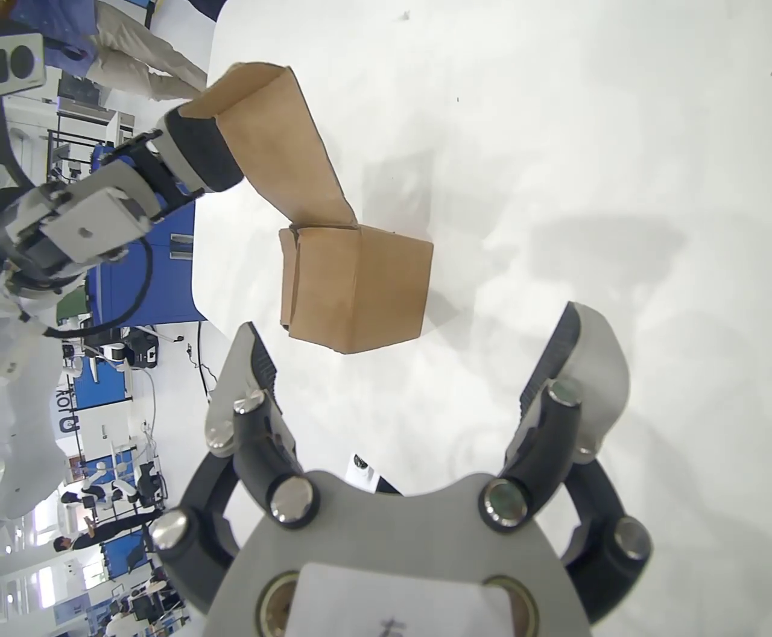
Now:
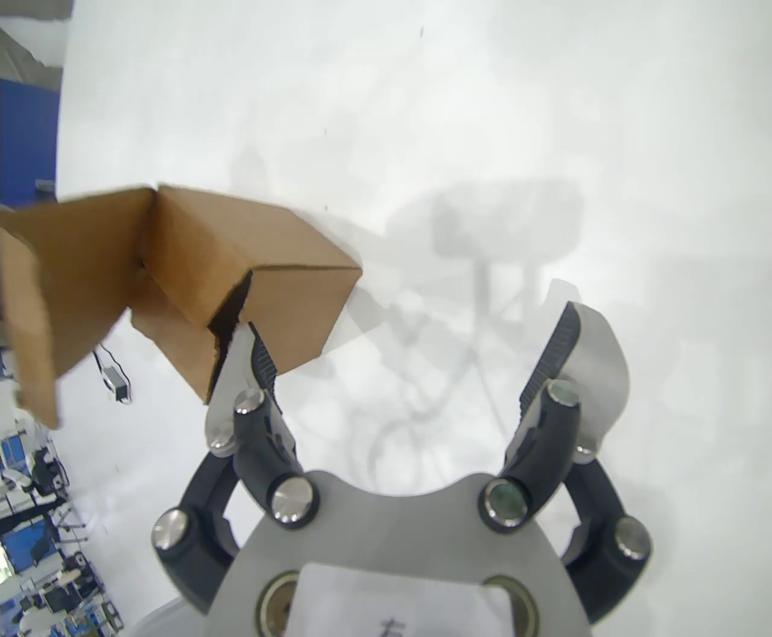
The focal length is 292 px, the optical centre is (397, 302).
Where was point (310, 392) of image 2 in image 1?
[382, 379]
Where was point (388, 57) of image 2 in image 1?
[434, 123]
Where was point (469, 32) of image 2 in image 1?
[491, 98]
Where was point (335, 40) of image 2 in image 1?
[396, 117]
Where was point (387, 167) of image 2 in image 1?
[437, 200]
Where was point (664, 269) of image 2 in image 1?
[662, 252]
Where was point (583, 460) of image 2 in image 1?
on the gripper
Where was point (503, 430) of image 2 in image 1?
hidden
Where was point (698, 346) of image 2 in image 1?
[702, 314]
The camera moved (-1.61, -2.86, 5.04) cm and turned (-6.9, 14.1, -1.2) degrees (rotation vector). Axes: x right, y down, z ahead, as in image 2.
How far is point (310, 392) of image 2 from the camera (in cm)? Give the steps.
In image 1: (382, 379)
Lens distortion: small
Corrected for the turn = (382, 379) rotated by (6.9, -14.1, 1.2) degrees = (307, 344)
Disparity in y = 344 − 392 = -48 px
Pixels from centre = 344 − 302 = 42 px
Depth = (focal length × move down − pixels from centre × move ahead) / disparity = (292 × (-2.86) − 42 × 5.04) / (-48) = (-835.12 − 211.68) / (-48) = -1046.8 / (-48) = 21.8 cm
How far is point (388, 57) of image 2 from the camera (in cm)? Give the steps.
In image 1: (434, 123)
Lens distortion: too large to triangulate
Estimated depth ≈ 16.0 cm
